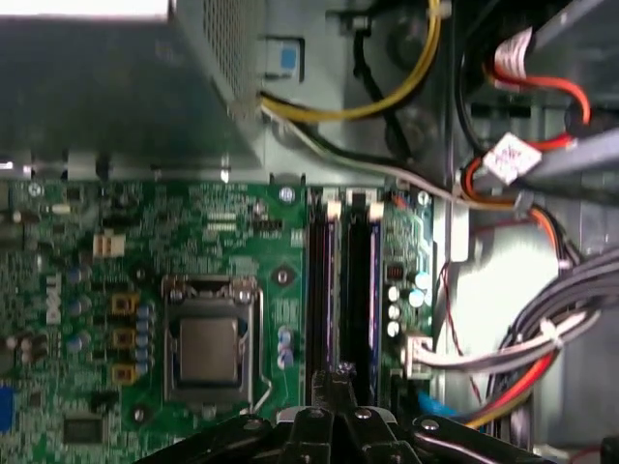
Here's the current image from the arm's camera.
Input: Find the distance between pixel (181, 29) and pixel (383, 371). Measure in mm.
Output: 175 mm
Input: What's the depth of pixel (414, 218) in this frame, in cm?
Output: 20.5 cm
